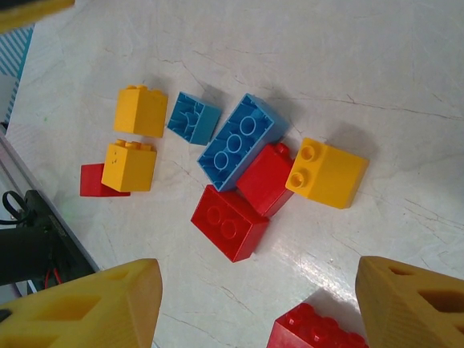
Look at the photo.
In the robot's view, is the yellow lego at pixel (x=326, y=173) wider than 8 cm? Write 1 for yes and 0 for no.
0
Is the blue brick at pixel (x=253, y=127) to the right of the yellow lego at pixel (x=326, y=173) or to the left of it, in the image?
Left.
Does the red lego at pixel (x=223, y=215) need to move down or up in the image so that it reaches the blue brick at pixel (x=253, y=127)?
Up.
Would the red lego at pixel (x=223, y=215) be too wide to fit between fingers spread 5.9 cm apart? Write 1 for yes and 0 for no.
0
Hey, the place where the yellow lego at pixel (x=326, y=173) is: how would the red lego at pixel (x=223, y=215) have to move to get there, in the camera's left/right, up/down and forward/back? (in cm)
Right by 6.1 cm, up by 3.1 cm, back by 4.4 cm.
